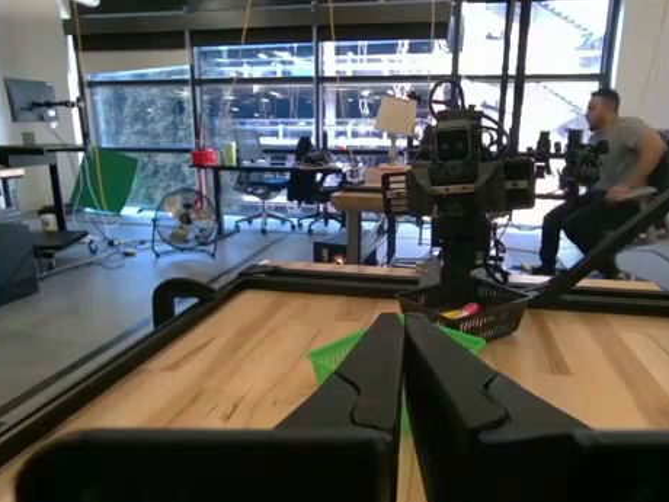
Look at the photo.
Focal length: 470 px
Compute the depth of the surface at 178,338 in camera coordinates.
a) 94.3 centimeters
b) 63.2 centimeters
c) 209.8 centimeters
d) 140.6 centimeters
b
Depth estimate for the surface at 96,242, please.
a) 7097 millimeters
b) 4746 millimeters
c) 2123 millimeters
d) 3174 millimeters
b
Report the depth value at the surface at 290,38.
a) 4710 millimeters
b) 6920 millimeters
a
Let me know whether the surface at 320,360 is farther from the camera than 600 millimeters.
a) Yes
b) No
b
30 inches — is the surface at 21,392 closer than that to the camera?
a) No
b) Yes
a
